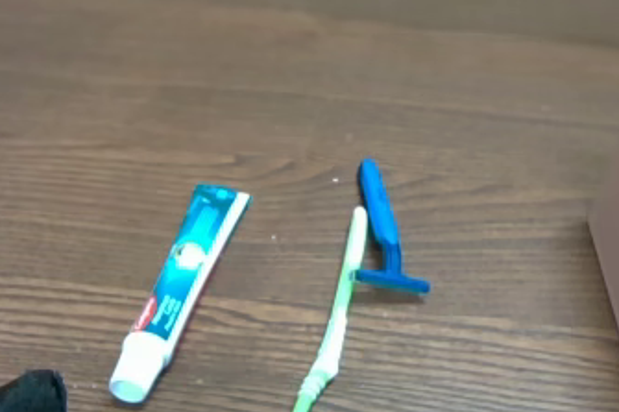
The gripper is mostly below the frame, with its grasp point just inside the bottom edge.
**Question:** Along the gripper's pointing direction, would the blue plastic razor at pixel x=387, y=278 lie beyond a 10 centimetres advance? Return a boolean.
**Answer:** true

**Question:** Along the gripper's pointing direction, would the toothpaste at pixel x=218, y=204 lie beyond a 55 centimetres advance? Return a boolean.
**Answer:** false

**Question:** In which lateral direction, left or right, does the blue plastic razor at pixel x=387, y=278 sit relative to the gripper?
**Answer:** My answer: right.

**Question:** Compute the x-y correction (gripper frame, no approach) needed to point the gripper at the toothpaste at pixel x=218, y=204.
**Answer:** In the gripper's own frame, pointing the fingers straight at the toothpaste at pixel x=218, y=204 calls for a shift of 3.3 inches to the left and 3.4 inches down.

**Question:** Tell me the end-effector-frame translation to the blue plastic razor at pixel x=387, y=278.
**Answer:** Move the gripper 0.4 inches to the right, 4.2 inches down and 7.5 inches forward.

